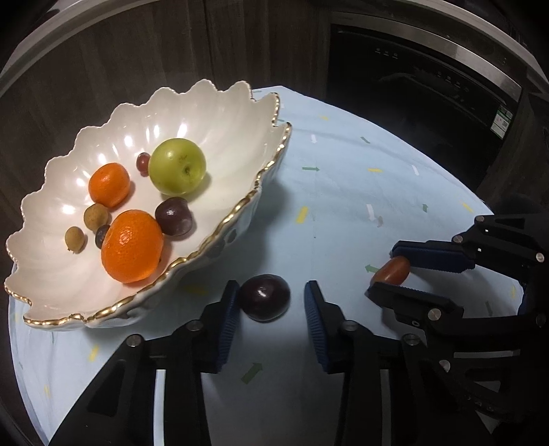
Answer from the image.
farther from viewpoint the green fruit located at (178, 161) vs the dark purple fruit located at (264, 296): the green fruit
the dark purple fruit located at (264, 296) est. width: 3cm
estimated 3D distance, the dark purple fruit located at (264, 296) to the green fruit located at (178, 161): 11cm
